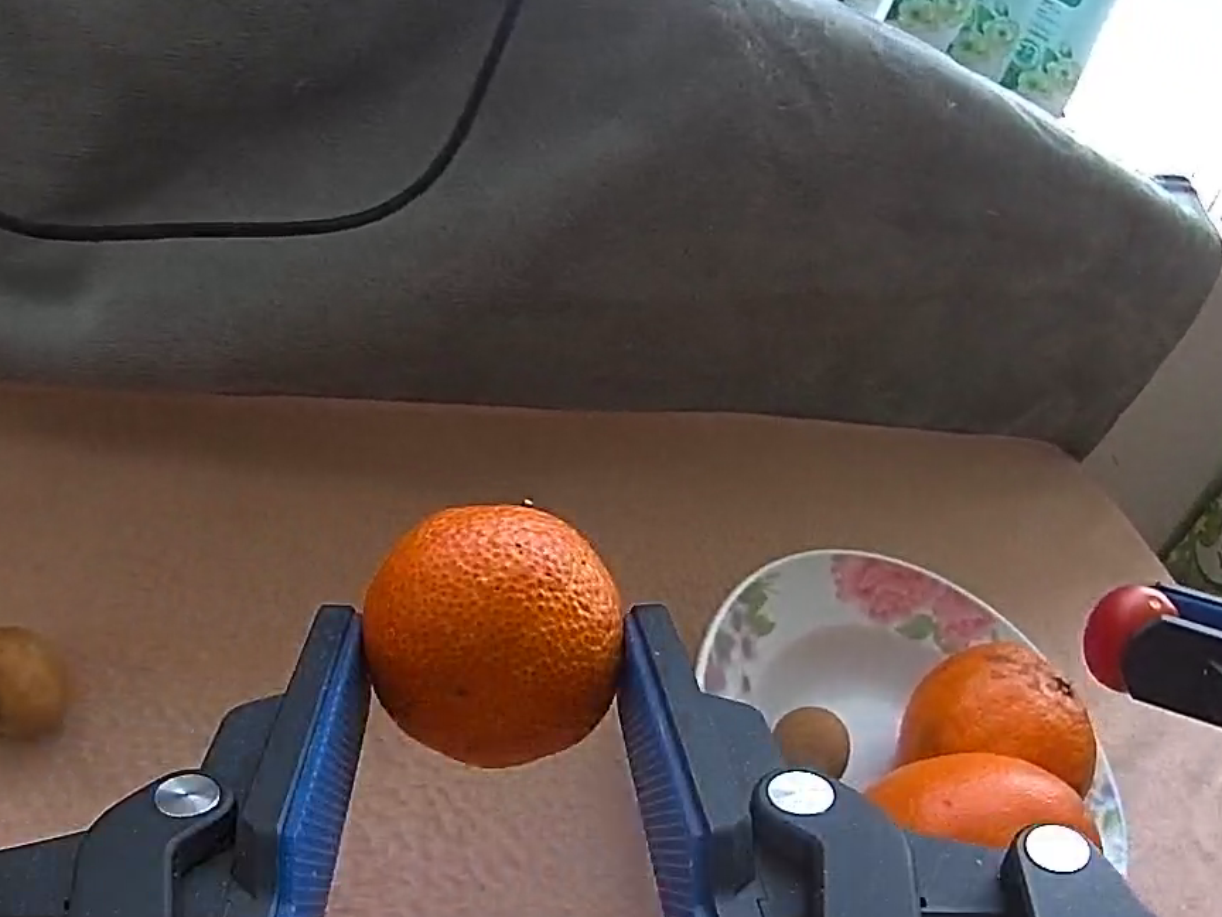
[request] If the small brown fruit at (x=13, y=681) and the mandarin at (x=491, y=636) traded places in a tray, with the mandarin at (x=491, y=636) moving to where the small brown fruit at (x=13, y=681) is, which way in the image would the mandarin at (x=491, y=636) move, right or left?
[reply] Left.
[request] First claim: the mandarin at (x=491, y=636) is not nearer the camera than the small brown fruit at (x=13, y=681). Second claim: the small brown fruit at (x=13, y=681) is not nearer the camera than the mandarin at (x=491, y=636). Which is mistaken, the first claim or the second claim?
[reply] The first claim.
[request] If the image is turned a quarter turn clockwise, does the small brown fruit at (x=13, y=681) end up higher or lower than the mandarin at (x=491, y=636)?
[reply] Higher.
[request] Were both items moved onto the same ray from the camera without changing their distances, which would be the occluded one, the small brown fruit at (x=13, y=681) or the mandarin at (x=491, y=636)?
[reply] The small brown fruit.
